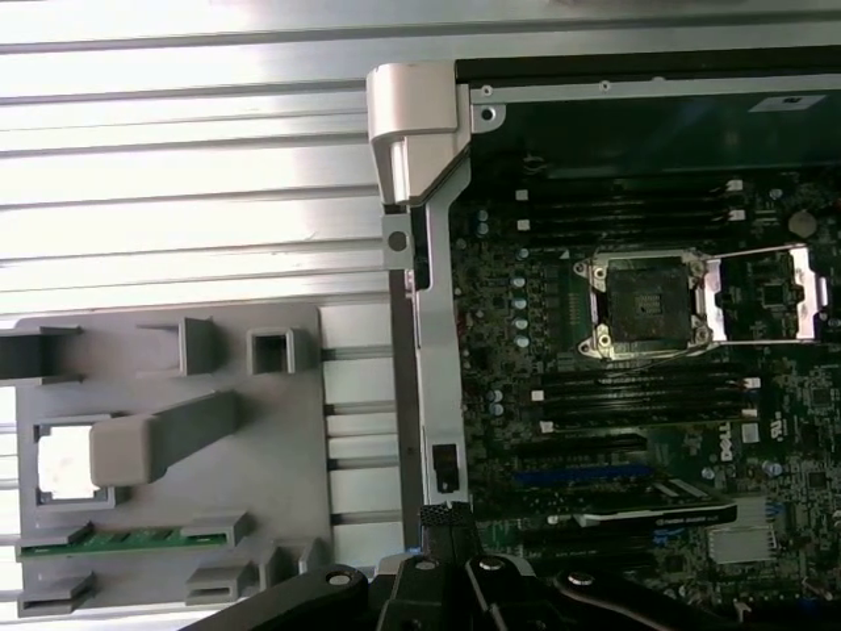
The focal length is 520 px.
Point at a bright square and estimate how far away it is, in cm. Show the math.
Location: (57, 466)
Opposite edges: (65, 426), (69, 499)
Size in pixels = sqrt((69 - 65)**2 + (499 - 426)**2) = 73 px
Real size ~ 5.0 cm
Distance = focal length * real size / size in pixels = 520 * 5.0 / 73 = 35.6 cm
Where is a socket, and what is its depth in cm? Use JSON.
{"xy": [640, 306], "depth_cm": 36.3}
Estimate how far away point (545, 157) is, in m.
0.315
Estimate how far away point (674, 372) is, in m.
0.362
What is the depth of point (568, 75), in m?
0.215
